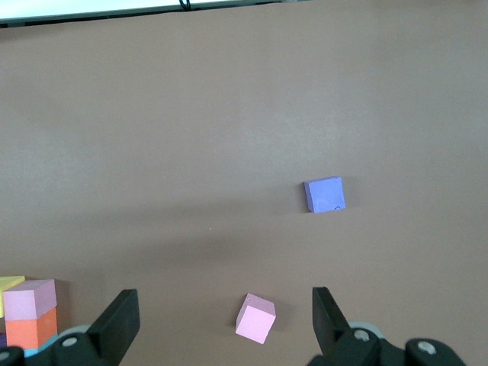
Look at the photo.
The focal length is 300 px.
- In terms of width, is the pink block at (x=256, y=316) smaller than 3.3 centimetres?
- no
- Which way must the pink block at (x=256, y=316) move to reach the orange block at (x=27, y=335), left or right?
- left
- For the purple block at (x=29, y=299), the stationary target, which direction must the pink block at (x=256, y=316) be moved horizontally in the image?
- left
